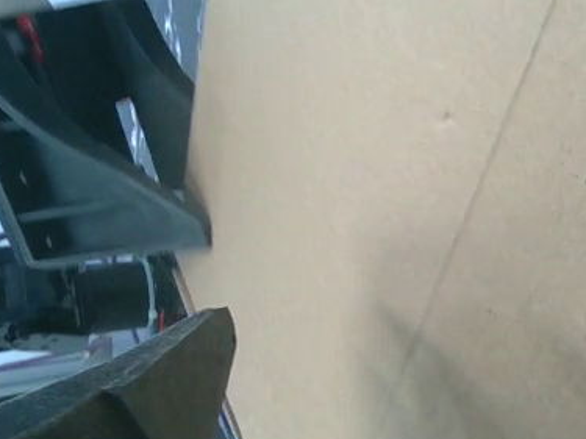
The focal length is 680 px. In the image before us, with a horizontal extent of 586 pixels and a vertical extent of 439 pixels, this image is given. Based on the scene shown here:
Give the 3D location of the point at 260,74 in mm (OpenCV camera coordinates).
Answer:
(-10, -48, 234)

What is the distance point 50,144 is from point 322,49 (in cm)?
14.9

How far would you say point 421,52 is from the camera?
0.14 metres

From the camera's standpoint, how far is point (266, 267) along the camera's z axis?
0.24 meters

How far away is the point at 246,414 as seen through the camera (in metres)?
0.28

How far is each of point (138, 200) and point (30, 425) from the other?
212 mm

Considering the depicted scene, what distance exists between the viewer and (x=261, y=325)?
0.25 m

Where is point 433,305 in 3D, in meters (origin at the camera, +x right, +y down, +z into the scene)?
(0.030, 0.018, 0.141)

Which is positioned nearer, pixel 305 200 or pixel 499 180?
pixel 499 180

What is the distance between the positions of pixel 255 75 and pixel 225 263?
3.33 inches

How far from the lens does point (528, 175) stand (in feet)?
0.36

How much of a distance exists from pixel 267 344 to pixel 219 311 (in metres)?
0.10

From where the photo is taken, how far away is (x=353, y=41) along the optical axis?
16.7 cm

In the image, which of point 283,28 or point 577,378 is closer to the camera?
point 577,378

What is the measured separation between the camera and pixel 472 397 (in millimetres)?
130

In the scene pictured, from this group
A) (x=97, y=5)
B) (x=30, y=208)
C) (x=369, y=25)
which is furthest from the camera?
(x=97, y=5)

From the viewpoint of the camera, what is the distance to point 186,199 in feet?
1.10

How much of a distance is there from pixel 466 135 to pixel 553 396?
5.1 cm

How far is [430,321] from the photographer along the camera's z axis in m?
0.14

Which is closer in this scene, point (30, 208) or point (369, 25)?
point (369, 25)

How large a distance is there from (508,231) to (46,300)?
523 millimetres

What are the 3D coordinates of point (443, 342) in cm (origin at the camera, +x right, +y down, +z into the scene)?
(3.1, 2.6, 13.9)

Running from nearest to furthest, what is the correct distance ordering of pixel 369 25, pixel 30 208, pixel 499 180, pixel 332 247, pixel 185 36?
pixel 499 180
pixel 369 25
pixel 332 247
pixel 30 208
pixel 185 36
